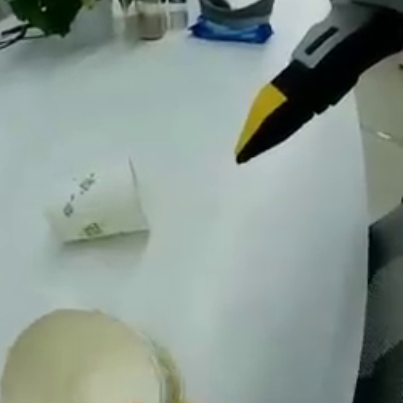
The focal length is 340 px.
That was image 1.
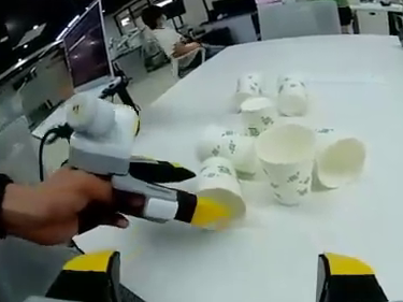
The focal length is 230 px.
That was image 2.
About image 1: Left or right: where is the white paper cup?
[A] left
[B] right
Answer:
A
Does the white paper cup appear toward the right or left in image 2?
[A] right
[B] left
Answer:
A
